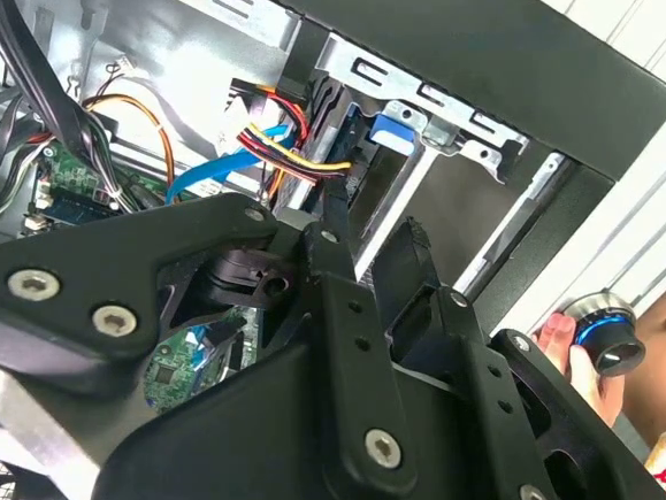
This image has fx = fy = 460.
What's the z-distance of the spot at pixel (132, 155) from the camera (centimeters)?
32.3 centimeters

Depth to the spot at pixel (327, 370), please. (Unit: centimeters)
7.4 centimeters

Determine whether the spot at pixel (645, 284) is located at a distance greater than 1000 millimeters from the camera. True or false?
false

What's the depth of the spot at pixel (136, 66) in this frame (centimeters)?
29.8 centimeters

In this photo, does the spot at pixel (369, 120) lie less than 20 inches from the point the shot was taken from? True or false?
true

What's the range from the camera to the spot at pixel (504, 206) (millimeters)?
203 millimeters

